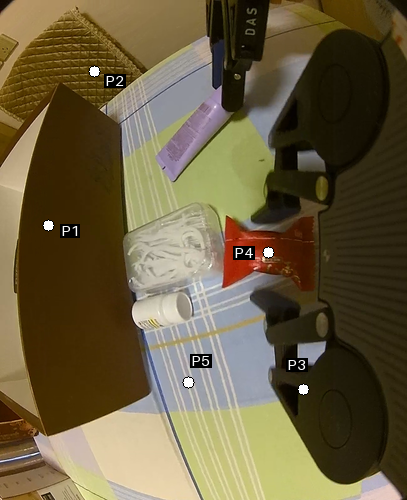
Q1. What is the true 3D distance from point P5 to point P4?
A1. 5.3 inches

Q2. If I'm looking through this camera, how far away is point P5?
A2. 7.4 inches

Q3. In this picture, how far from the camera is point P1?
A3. 6.0 inches

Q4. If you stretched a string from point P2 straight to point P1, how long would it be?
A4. 27.4 inches

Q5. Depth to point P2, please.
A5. 20.0 inches

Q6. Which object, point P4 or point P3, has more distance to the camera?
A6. Point P4

